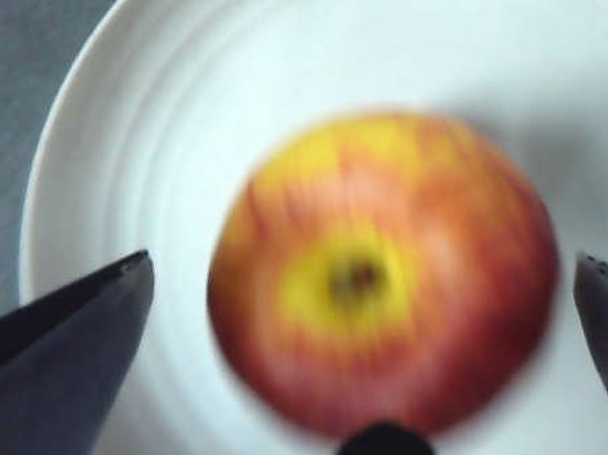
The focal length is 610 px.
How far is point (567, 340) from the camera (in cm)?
16.5
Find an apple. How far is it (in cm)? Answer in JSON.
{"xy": [384, 270], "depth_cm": 10.2}
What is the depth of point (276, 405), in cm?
10.5
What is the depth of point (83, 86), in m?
0.162
